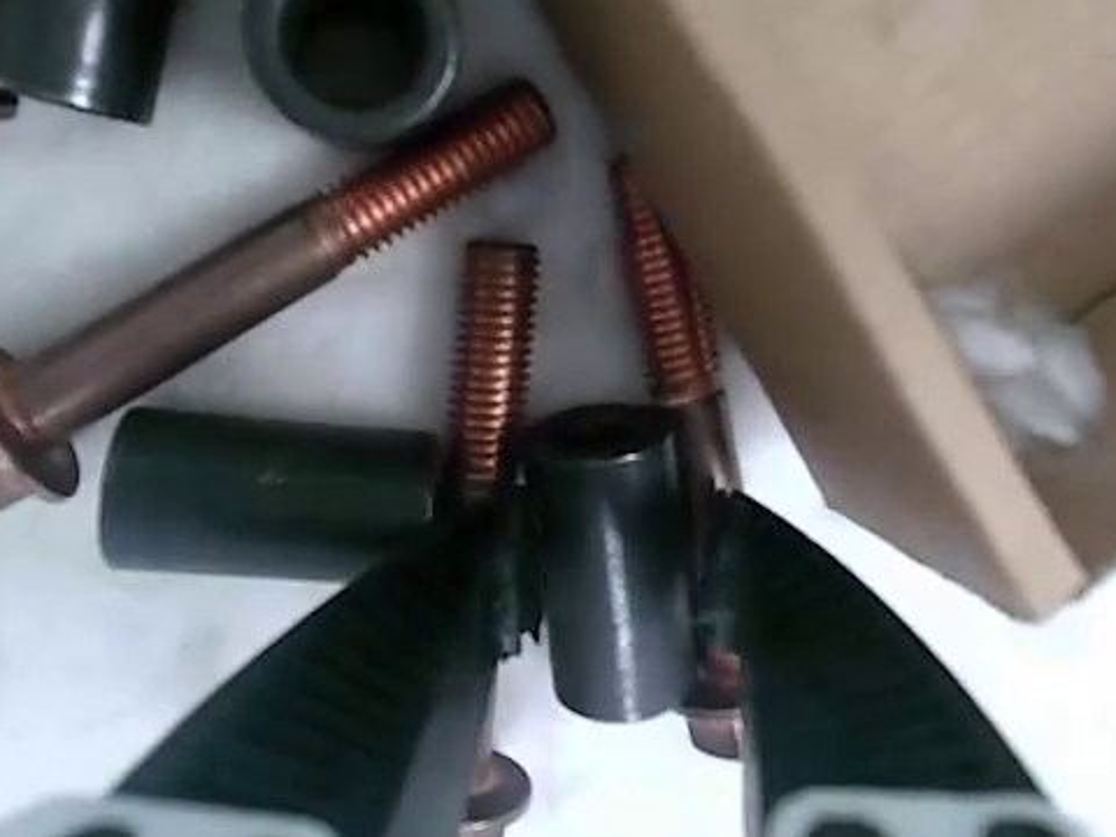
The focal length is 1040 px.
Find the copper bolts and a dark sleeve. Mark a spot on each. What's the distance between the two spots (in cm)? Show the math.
Copper bolts: at (217, 315), depth ≈ 10.5 cm
Dark sleeve: at (614, 605), depth ≈ 11.4 cm
Gap in the image plane ≈ 5.1 cm
Depth gap = 11.4 - 10.5 = 0.9 cm
Total distance = √(gap in the image plane² + depth gap²) = √(5.1² + 0.9²) = 5.2 cm
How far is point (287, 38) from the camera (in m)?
0.088
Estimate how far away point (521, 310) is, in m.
0.115
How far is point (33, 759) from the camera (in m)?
0.127
